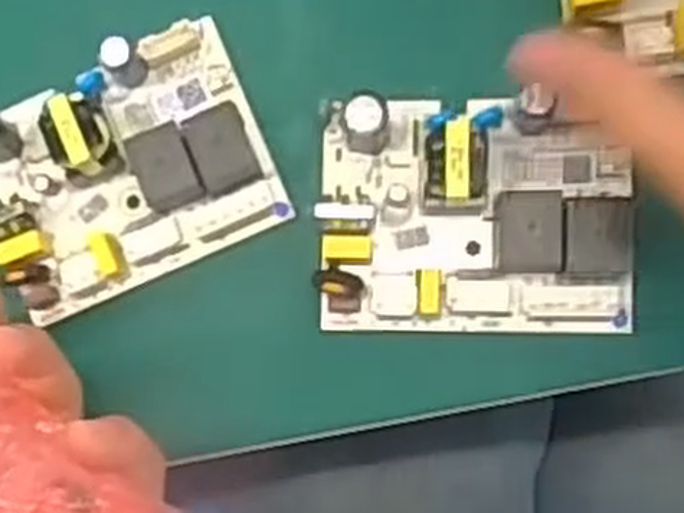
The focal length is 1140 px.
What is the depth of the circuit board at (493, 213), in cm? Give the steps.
Edges: (313, 213), (634, 213)
Actual span ≈ 8.3 cm
Span in the image = 634 − 313 = 321 px
Depth = focal length × actual span ÷ span in the image = 1140 × 8.3 ÷ 321 = 29.5 cm
